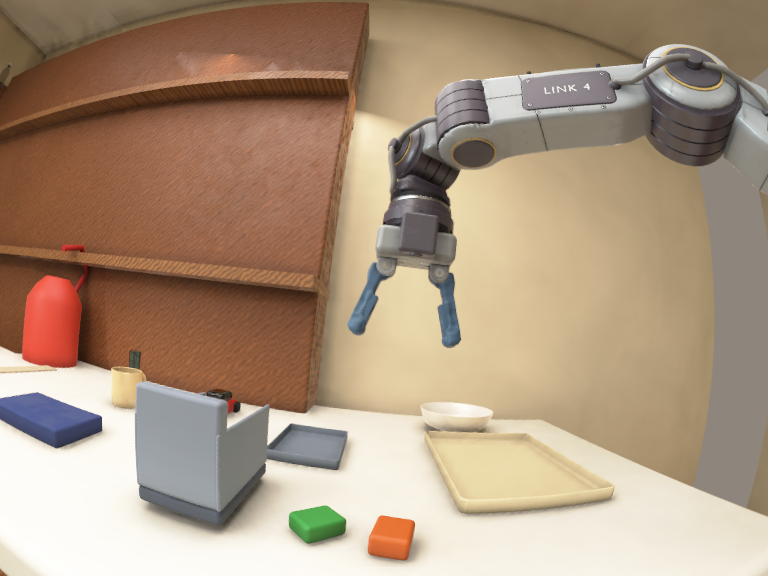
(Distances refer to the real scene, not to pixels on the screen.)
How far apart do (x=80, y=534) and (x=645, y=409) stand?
155.4cm

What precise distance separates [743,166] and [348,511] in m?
0.526

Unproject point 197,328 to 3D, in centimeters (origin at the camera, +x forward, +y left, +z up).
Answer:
(86.0, 50.1, -10.9)

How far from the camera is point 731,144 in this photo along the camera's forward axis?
0.166 metres

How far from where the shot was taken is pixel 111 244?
0.887m

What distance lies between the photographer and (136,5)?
3.751 ft

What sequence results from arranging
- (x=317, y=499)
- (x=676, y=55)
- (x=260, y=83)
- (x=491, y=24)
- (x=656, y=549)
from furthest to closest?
(x=491, y=24)
(x=260, y=83)
(x=317, y=499)
(x=656, y=549)
(x=676, y=55)

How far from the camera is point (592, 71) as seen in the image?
22.2 centimetres

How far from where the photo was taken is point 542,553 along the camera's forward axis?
26.8 cm

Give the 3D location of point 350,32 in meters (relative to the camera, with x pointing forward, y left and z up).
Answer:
(1.004, 0.116, 0.882)

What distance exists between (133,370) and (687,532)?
0.982m

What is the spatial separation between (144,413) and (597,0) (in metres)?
2.010

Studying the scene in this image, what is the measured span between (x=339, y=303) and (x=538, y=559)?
2.946ft

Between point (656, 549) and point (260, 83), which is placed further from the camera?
point (260, 83)

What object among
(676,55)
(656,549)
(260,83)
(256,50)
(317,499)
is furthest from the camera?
(256,50)

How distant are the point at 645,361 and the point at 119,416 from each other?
1585 millimetres

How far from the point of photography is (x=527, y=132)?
0.850ft

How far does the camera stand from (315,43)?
3.264 feet

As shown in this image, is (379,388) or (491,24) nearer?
(379,388)

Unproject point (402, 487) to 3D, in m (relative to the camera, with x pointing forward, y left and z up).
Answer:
(0.453, -0.026, -0.285)

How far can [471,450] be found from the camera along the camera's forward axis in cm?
63.9

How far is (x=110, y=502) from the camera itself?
0.802 ft

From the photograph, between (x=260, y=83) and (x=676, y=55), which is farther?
(x=260, y=83)
